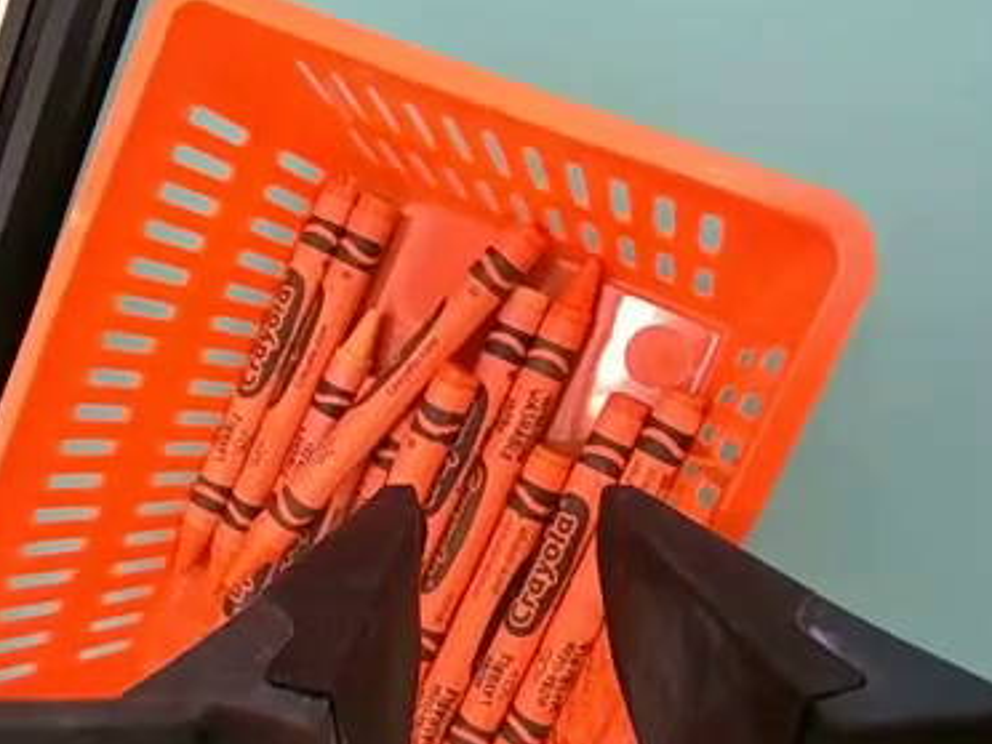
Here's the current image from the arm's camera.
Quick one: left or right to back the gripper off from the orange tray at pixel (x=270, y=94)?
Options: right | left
right
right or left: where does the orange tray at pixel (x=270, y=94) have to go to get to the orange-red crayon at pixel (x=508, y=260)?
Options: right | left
right
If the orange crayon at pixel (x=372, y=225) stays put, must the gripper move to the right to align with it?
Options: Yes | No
No
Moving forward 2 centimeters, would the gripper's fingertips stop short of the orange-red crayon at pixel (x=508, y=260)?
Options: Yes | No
Yes
